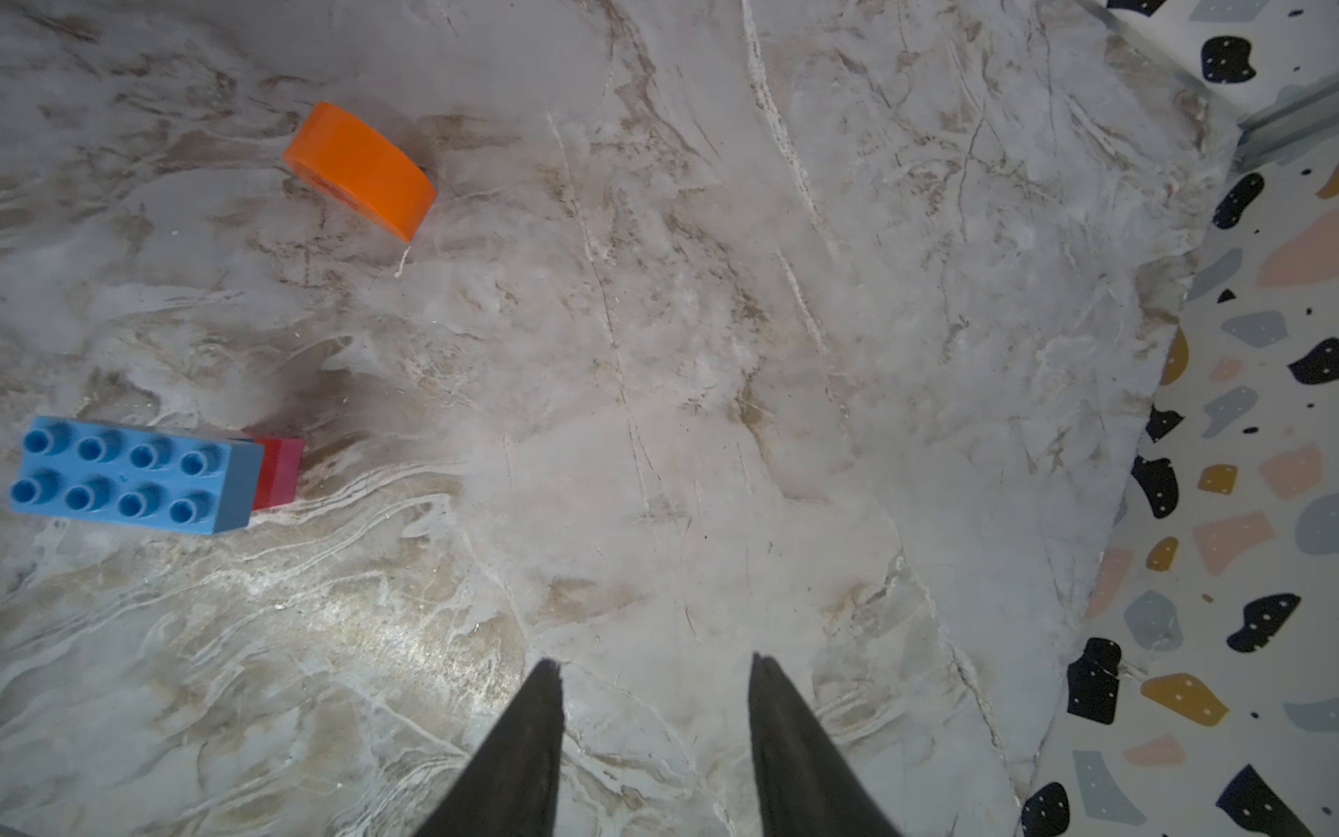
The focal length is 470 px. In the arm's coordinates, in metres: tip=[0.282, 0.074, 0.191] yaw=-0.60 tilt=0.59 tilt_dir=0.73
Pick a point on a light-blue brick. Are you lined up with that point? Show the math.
Light-blue brick: pixel (100, 472)
Spot straight below the gripper: (612, 543)
Error right in the picture ≈ -0.188 m
Error up in the picture ≈ 0.037 m
Picture right, in the arm's axes = (cos(yaw), sin(yaw)) = (cos(-0.60), sin(-0.60)) = (0.825, -0.565)
Picture up, in the arm's axes = (-sin(yaw), cos(yaw)) = (0.565, 0.825)
Move = error right × picture right + error up × picture up = -0.188 × (0.825, -0.565) + 0.037 × (0.565, 0.825) = (-0.134, 0.137) m
Target = tip + move = (0.282, 0.074) + (-0.134, 0.137) = (0.148, 0.211) m
Length of the move = √((-0.134)² + 0.137²) = 0.192 m
Lined up (within 0.02 m)? 0.192 ≥ 0.02, so no
